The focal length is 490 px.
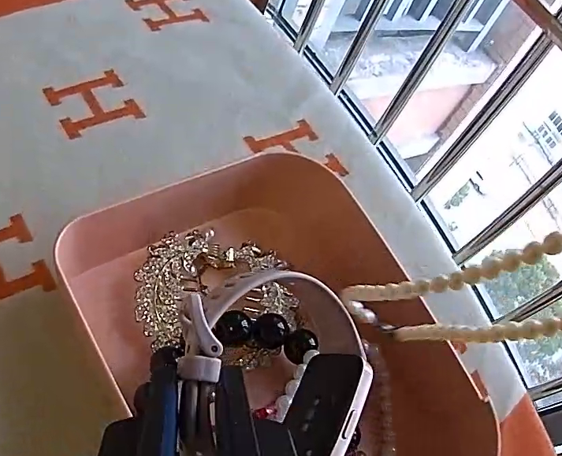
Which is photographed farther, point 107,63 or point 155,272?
point 107,63

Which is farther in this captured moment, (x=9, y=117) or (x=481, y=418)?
(x=9, y=117)

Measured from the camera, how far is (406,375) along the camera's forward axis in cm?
21.4

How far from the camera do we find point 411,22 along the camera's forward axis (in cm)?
133.5

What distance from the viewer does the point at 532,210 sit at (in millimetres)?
562

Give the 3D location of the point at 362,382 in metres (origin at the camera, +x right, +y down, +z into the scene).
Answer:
(0.027, 0.048, 0.147)

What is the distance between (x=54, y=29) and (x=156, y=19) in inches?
2.77

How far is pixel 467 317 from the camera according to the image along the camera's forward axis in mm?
262

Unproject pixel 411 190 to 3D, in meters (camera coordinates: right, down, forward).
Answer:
(0.207, -0.059, 0.743)

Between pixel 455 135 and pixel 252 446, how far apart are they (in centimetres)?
64.1

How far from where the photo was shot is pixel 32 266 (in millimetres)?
198

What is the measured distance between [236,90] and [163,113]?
0.168ft

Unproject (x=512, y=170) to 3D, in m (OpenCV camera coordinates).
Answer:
(0.302, -0.076, 0.574)

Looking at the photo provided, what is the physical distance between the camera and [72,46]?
0.273m

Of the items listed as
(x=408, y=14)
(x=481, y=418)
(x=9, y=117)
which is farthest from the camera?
(x=408, y=14)

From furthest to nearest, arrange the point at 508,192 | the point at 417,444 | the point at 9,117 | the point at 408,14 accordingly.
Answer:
the point at 408,14 → the point at 508,192 → the point at 9,117 → the point at 417,444

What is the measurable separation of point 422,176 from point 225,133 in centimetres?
52.3

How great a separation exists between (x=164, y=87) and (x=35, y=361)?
175mm

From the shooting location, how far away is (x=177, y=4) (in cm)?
32.3

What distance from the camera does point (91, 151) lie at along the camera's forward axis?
238mm

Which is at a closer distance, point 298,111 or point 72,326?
point 72,326

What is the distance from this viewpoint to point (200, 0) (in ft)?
1.092

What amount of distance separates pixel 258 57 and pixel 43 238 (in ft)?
0.620
